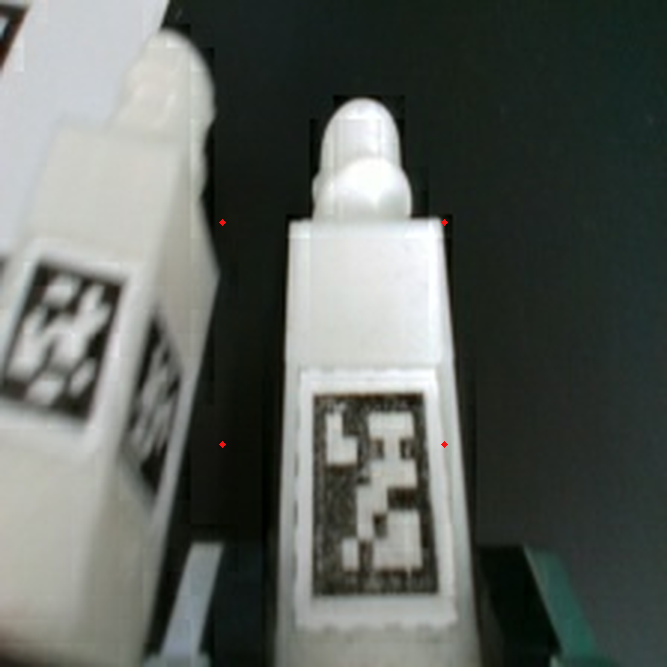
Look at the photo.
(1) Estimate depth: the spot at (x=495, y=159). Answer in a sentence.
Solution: The depth of the spot at (x=495, y=159) is 0.154 m.
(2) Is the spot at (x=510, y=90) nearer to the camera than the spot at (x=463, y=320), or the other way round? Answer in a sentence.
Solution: Weighing the spot at (x=463, y=320) against the spot at (x=510, y=90) for camera distance, the nearer is the spot at (x=463, y=320).
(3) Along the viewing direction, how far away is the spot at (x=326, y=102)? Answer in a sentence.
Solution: The spot at (x=326, y=102) appears at a camera distance of 0.160 m.
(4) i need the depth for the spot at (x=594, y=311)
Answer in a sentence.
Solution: The distance from the camera to the spot at (x=594, y=311) is 0.139 m.
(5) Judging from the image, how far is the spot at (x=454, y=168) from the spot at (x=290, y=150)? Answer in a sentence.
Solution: Measured in 3D, the distance from the spot at (x=454, y=168) to the spot at (x=290, y=150) is 0.053 m.
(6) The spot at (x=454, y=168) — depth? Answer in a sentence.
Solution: The distance from the camera to the spot at (x=454, y=168) is 0.153 m.
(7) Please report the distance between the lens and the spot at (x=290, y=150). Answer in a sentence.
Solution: The photo places the spot at (x=290, y=150) at a depth of 0.154 m.
